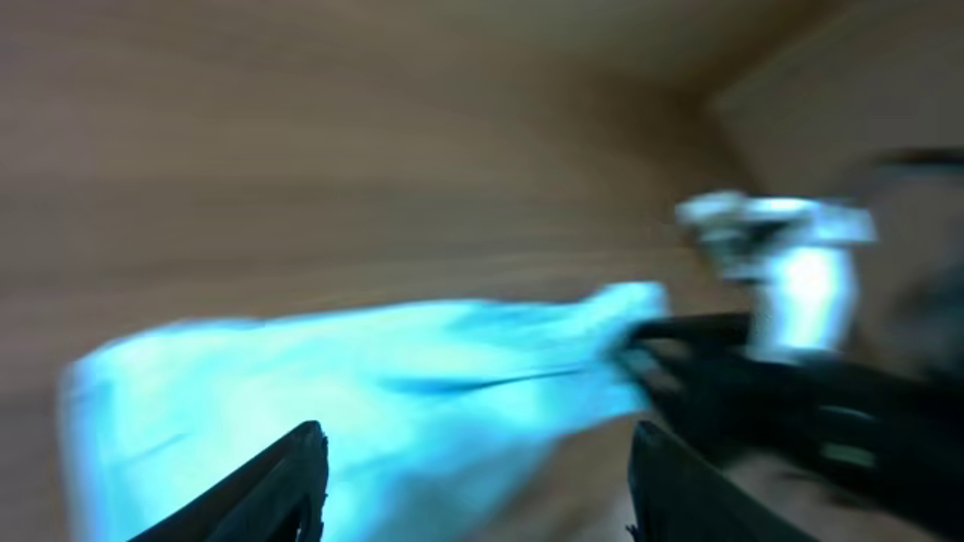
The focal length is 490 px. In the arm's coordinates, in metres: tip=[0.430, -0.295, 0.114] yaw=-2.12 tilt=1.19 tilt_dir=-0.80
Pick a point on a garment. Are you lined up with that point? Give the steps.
Garment: pixel (443, 386)
Spot straight below the gripper: (301, 537)
Gap right in the image ~ 0.053 m
Gap up in the image ~ 0.072 m
Image right, in the arm's axes = (cos(yaw), sin(yaw)) = (cos(-2.12), sin(-2.12)) = (-0.522, -0.853)
Image up, in the arm's axes = (-sin(yaw), cos(yaw)) = (0.853, -0.522)
Move = gap right * image right + gap up * image up = 0.053 * (-0.522, -0.853) + 0.072 * (0.853, -0.522) = (0.034, -0.083) m
Target = tip + move = (0.430, -0.295) + (0.034, -0.083) = (0.464, -0.378) m
Length of the move = sqrt(0.034**2 + (-0.083)**2) = 0.090 m
Lined up (within 0.02 m)? 0.090 >= 0.02, so no
